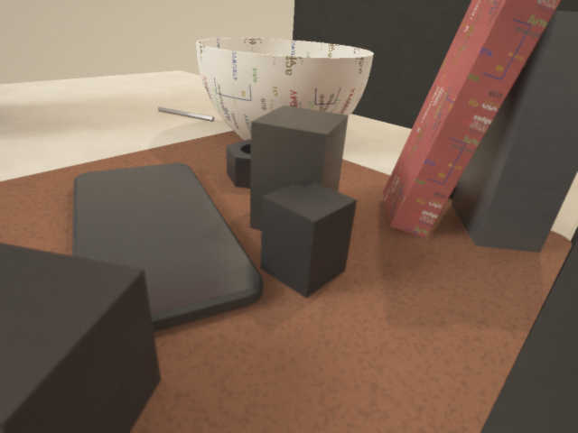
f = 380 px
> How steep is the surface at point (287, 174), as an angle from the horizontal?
90 degrees
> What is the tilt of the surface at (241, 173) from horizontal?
90 degrees
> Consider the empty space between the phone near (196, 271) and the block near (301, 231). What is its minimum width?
0.5 cm
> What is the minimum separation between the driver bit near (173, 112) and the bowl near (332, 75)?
2.7 cm
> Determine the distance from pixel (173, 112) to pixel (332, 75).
19.6 cm
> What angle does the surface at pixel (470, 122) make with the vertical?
0 degrees
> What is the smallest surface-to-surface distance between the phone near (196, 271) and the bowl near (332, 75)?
6.1 cm
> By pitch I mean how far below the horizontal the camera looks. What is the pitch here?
29 degrees
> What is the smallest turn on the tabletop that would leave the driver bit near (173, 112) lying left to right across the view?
24 degrees
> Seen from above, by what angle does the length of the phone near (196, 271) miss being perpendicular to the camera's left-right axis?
28 degrees
